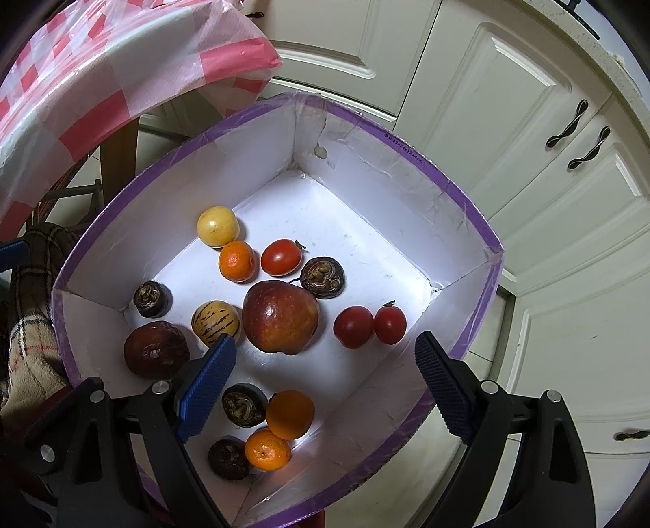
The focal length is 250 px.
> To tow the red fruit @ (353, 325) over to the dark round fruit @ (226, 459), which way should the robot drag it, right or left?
left
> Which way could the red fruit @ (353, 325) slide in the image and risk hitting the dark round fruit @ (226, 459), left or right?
left
